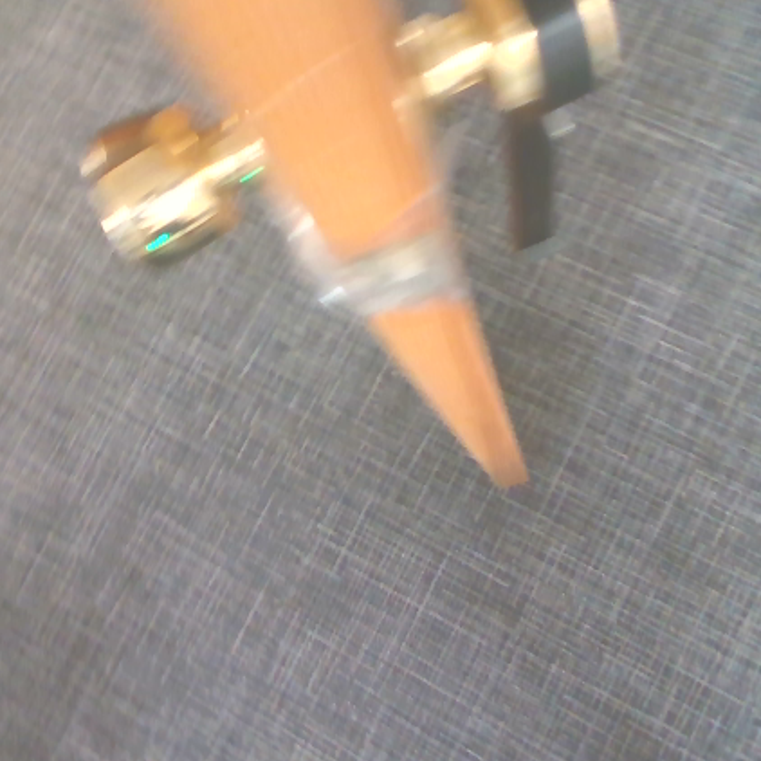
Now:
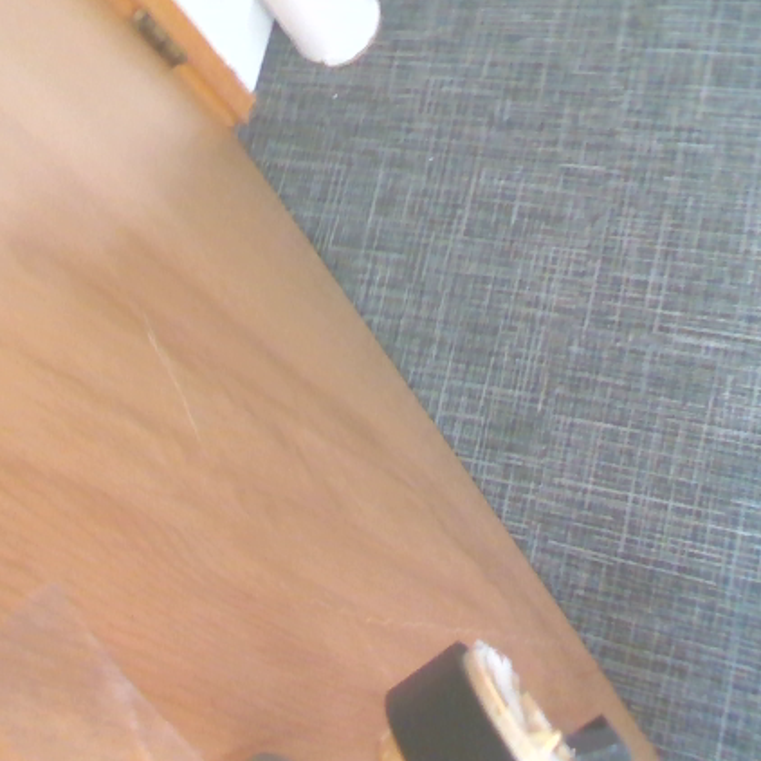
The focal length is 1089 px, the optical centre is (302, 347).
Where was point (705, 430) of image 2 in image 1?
[628, 205]
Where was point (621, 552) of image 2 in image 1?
[526, 295]
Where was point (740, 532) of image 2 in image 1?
[632, 297]
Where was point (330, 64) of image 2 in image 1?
out of view
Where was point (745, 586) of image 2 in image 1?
[623, 342]
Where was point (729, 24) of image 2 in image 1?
out of view
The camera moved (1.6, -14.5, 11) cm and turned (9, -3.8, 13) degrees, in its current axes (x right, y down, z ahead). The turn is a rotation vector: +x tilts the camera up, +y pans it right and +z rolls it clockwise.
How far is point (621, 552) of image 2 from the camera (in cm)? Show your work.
In image 1: (526, 295)
Lens distortion: small
Corrected for the turn = (526, 295) rotated by (-9, 3.8, -13) degrees = (604, 407)
Parallax in y = 407 - 552 = -145 px
Pixels from centre = 407 - 347 = 60 px
Depth = (focal length * move down - pixels from centre * move ahead) / parallax = (1089 * (-14.5) - 60 * 11) / (-145) = (-15790.5 - 660) / (-145) = -16450.5 / (-145) = 113.5 cm
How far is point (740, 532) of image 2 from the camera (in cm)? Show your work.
In image 1: (632, 297)
Lens distortion: small
Corrected for the turn = (632, 297) rotated by (-9, 3.8, -13) degrees = (711, 385)
Parallax in y = 385 - 532 = -147 px
Pixels from centre = 385 - 347 = 38 px
Depth = (focal length * move down - pixels from centre * move ahead) / parallax = (1089 * (-14.5) - 38 * 11) / (-147) = (-15790.5 - 418) / (-147) = -16208.5 / (-147) = 110.3 cm
